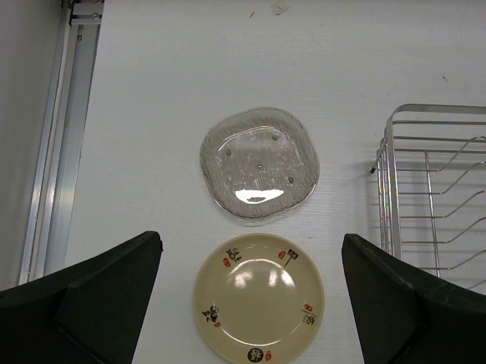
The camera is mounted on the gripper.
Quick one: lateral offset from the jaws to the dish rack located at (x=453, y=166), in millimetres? right by 263
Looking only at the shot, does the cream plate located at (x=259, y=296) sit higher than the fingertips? no
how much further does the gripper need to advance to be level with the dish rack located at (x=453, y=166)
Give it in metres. 0.235
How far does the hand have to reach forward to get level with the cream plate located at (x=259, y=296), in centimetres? 7.9
